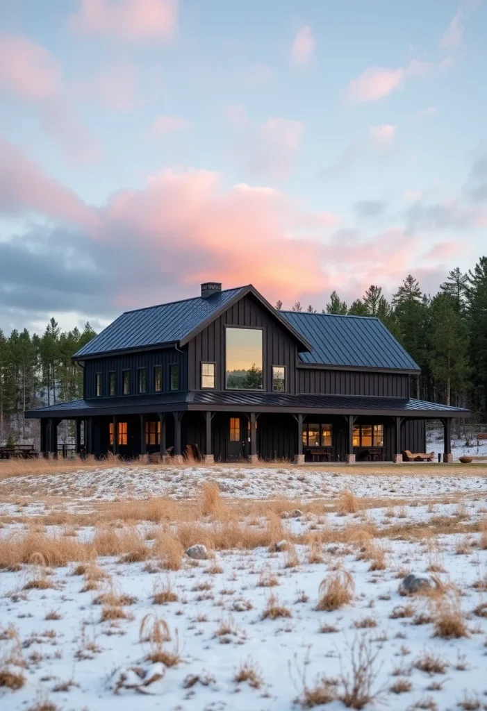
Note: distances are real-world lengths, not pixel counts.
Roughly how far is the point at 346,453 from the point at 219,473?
1763cm

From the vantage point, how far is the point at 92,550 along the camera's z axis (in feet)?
43.4

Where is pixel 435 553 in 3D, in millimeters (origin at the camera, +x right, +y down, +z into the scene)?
(2666, 2758, 12305)

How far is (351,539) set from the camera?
545 inches

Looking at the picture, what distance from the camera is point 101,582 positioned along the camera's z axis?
11.2 m

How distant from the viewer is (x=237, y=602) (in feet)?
32.4

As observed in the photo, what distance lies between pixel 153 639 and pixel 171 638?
0.22 m

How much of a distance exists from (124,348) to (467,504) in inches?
1099

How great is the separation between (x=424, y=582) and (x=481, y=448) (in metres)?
57.2

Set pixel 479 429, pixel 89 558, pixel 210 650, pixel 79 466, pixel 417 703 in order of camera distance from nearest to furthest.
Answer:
pixel 417 703 → pixel 210 650 → pixel 89 558 → pixel 79 466 → pixel 479 429

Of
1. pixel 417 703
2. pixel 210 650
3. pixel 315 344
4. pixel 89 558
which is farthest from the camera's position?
pixel 315 344

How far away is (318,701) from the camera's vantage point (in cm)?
704

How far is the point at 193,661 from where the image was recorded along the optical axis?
318 inches

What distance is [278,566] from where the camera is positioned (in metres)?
12.1

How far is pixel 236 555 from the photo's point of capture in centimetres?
1313

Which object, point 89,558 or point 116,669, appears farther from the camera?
point 89,558

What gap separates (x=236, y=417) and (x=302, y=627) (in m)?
33.4

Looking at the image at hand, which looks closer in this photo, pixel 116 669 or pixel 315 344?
pixel 116 669

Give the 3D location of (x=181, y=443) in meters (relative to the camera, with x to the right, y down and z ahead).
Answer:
(-2.89, 4.11, 41.41)

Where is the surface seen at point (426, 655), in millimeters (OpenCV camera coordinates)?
(1640, 2680, 7910)

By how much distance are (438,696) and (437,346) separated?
232 ft

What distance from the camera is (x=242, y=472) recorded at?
101 feet

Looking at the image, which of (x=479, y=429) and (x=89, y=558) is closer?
(x=89, y=558)
